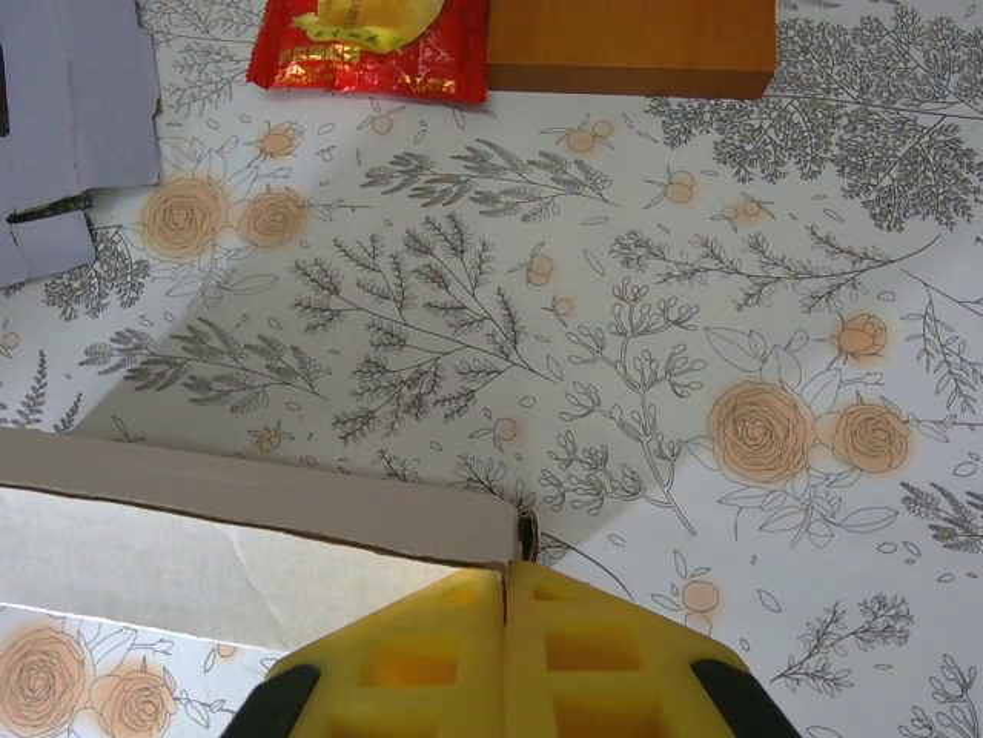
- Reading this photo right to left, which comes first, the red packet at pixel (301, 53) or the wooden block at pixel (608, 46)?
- the wooden block
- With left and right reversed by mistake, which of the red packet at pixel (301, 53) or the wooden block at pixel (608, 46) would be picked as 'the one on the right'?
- the red packet
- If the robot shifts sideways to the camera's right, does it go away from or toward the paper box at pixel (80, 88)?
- away from
